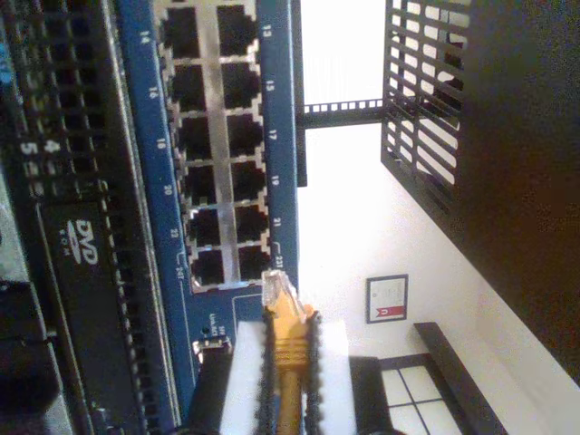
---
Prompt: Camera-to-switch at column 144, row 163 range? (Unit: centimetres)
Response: Roughly 15.5 cm from the viewpoint.

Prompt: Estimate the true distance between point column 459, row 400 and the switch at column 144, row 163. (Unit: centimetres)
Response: Roughly 278.2 cm.

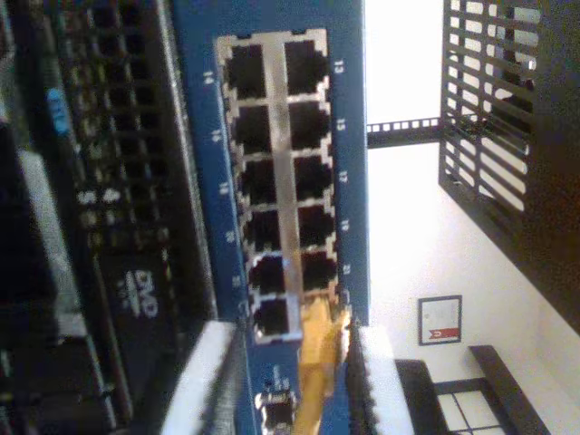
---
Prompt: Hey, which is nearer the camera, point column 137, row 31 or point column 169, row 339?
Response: That would be point column 137, row 31.

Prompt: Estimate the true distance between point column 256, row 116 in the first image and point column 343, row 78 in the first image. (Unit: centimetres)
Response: ~249.2 cm

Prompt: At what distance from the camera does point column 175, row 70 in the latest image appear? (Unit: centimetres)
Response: About 12.4 cm from the camera.

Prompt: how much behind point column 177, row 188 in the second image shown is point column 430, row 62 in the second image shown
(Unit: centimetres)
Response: It's 235.7 cm deeper.

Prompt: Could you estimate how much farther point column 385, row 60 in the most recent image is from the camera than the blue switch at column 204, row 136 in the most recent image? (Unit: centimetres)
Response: Looks like 236.0 cm.

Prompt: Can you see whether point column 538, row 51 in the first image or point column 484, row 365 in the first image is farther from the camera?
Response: Point column 484, row 365 in the first image is more distant.

